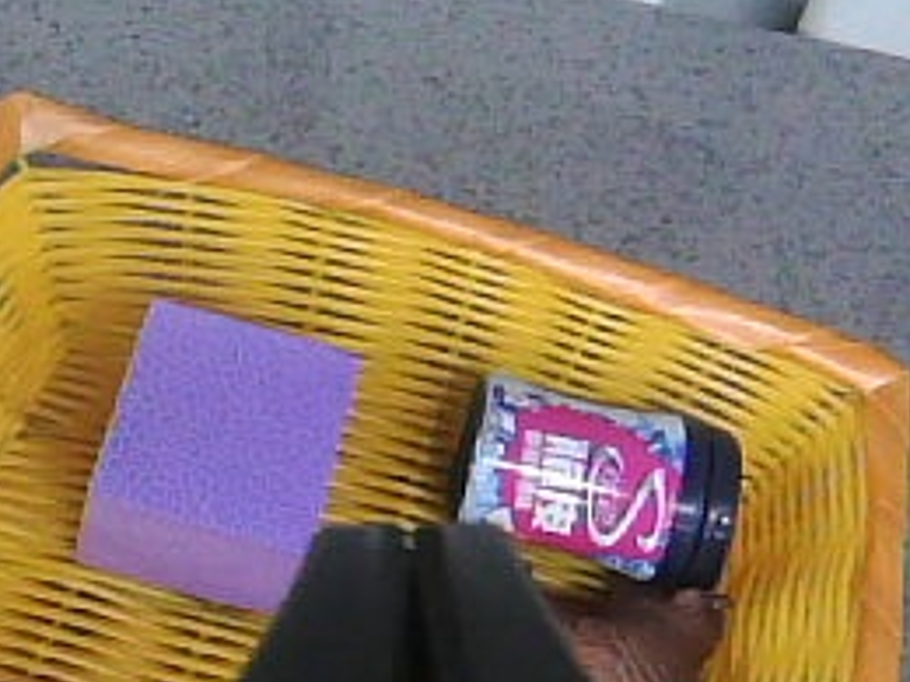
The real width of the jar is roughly 45mm.
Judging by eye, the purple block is 452mm from the camera.
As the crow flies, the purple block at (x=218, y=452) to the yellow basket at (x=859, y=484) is 184mm.
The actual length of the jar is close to 79mm.
